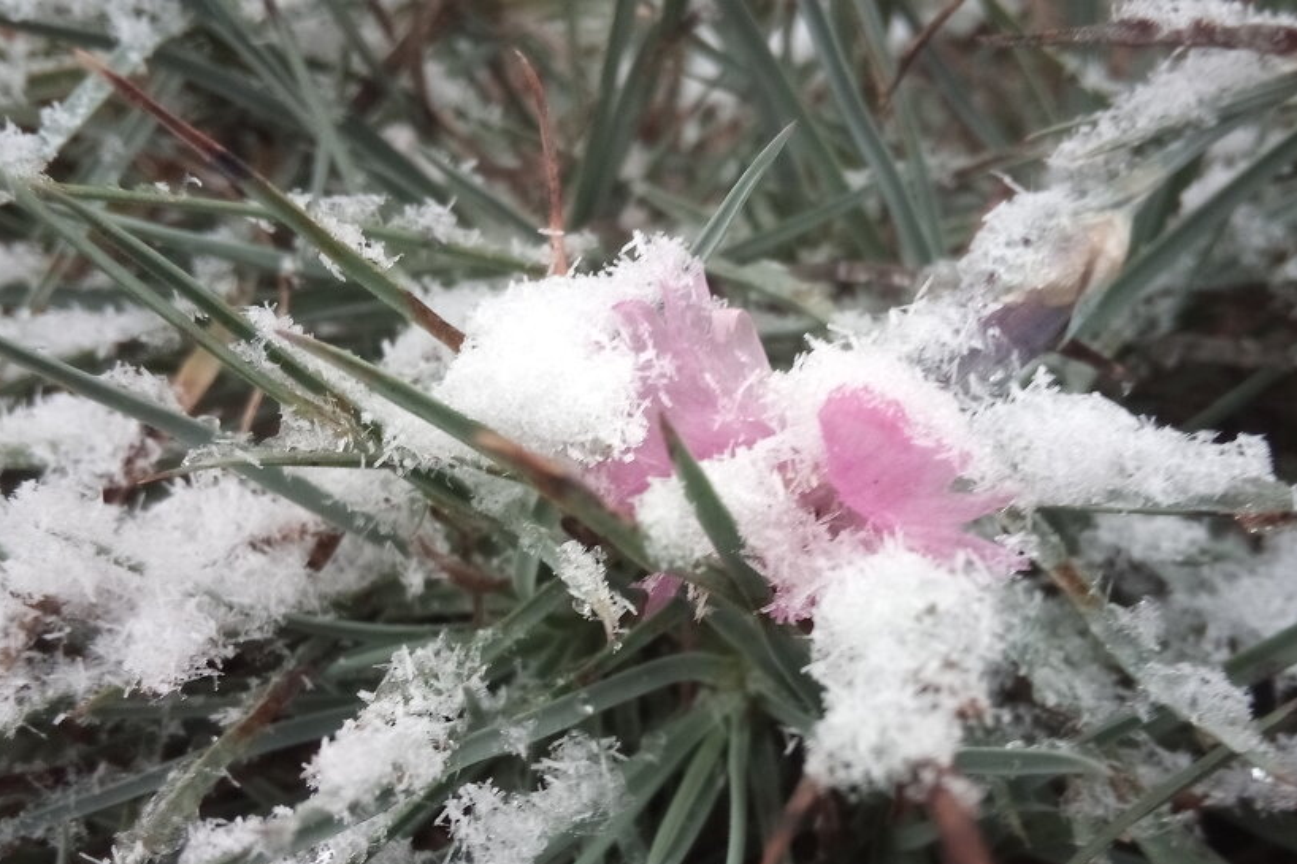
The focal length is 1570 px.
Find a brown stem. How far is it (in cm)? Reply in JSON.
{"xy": [547, 167], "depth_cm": 14.8}
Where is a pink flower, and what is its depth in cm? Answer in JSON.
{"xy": [688, 384], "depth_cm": 14.0}
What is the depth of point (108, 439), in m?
0.183
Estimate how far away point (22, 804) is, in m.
0.169
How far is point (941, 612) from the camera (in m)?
0.121
